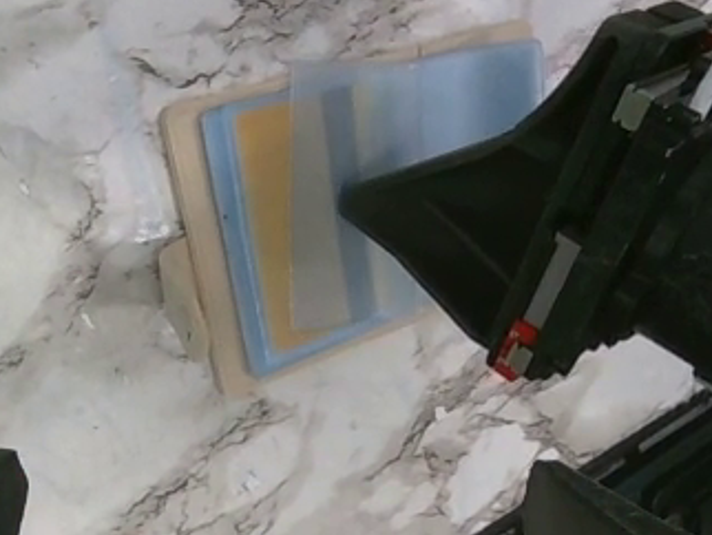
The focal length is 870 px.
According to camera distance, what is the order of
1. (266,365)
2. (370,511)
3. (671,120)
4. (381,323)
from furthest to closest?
(370,511) → (381,323) → (266,365) → (671,120)

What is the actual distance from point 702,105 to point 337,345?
0.527ft

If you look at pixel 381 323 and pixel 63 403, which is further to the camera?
pixel 381 323

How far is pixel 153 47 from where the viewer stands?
0.273m

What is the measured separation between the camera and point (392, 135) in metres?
0.330

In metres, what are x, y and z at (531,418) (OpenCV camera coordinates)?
(0.083, 0.072, 0.412)

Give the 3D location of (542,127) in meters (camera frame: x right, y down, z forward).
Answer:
(0.050, -0.038, 0.246)

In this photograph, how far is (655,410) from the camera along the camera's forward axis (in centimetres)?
47.0

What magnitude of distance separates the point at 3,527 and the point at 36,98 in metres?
0.156

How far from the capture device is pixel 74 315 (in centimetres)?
27.3

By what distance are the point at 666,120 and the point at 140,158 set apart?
15.6 cm

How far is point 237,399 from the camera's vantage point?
1.032ft

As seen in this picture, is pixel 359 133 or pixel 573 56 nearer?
pixel 359 133

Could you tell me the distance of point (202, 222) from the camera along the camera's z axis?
29.3cm

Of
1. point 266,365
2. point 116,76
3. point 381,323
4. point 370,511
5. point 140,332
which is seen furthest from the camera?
point 370,511

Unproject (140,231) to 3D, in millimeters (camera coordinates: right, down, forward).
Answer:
(-70, -12, 281)

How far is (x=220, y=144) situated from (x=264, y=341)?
7.1cm

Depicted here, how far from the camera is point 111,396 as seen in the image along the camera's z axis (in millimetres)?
286

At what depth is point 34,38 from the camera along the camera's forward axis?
252 mm

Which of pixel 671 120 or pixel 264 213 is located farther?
pixel 264 213

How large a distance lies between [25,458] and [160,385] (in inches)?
2.01

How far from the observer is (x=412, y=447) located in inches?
14.63

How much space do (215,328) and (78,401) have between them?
54 millimetres
